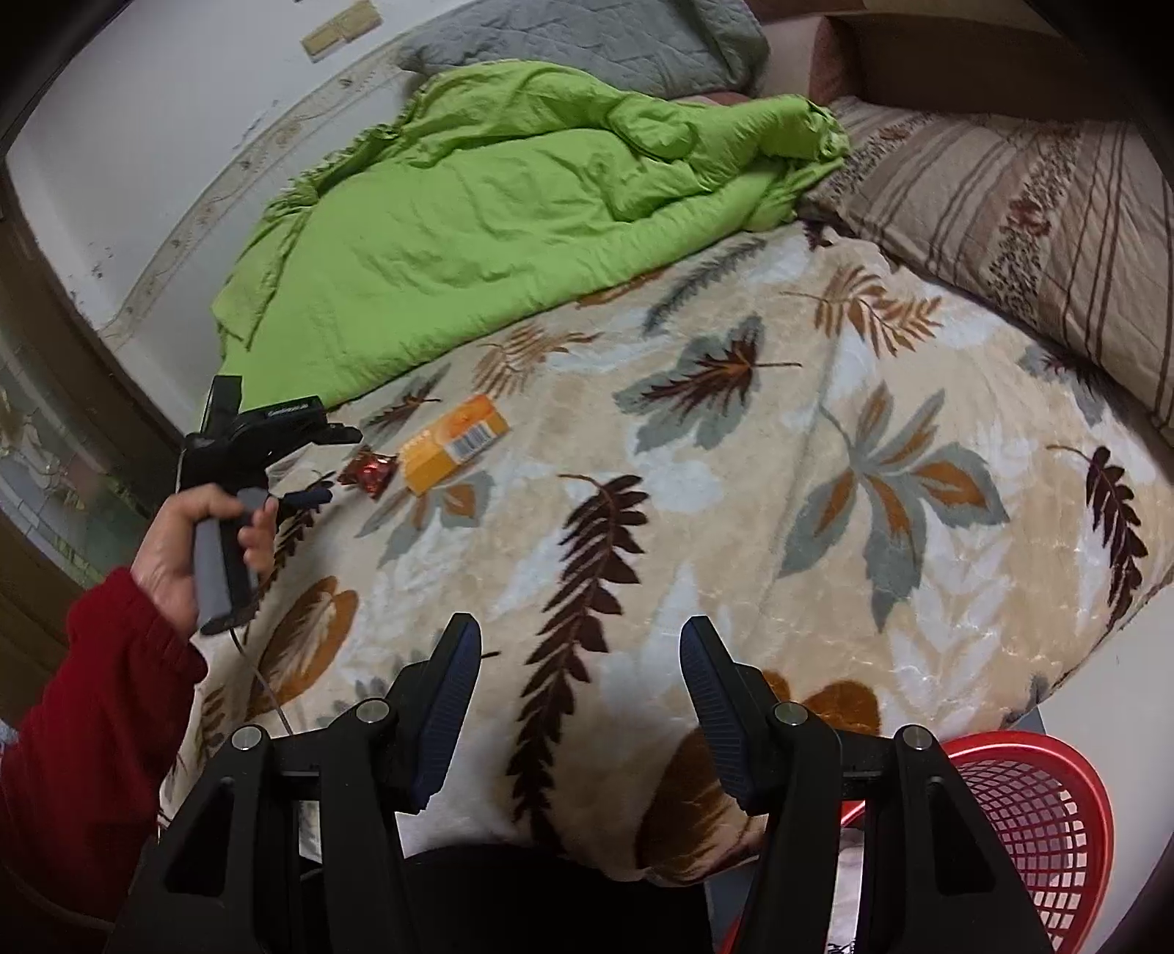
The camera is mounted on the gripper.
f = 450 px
In the real world, how long is the orange carton at pixel (x=454, y=439)? Use millimetres. Return JSON.
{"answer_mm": 101}
How far away does the orange carton at pixel (x=454, y=439) sit from the point where this was shot? Use millimetres. Return JSON.
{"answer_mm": 383}
